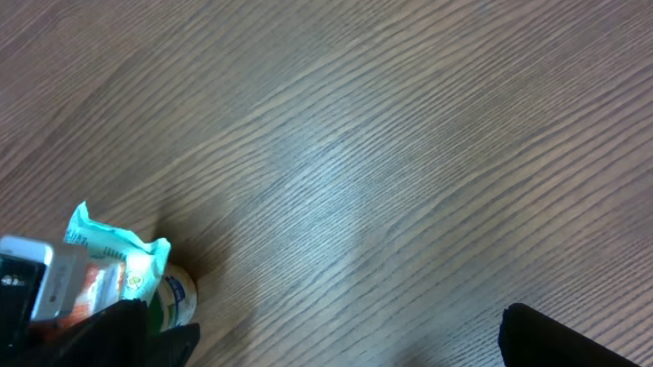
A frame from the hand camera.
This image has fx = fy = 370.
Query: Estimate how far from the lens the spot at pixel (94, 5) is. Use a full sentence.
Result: Relative to the camera, the spot at pixel (94, 5) sits at a depth of 388mm.
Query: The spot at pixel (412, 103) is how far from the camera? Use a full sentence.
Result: The estimated depth of the spot at pixel (412, 103) from the camera is 337mm.
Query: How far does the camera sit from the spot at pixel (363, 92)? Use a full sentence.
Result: The z-distance from the camera to the spot at pixel (363, 92) is 344mm.
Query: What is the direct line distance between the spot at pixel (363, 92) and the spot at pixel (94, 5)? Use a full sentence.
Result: Measured point to point, the spot at pixel (363, 92) and the spot at pixel (94, 5) are 302mm apart.
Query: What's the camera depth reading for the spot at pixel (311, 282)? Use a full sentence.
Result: Along the camera's viewing axis, the spot at pixel (311, 282) is 338mm out.
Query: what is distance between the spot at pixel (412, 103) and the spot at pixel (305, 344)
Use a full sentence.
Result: Measured in 3D, the distance from the spot at pixel (412, 103) to the spot at pixel (305, 344) is 239mm.
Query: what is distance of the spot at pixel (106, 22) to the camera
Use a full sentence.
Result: The z-distance from the camera to the spot at pixel (106, 22) is 385mm.
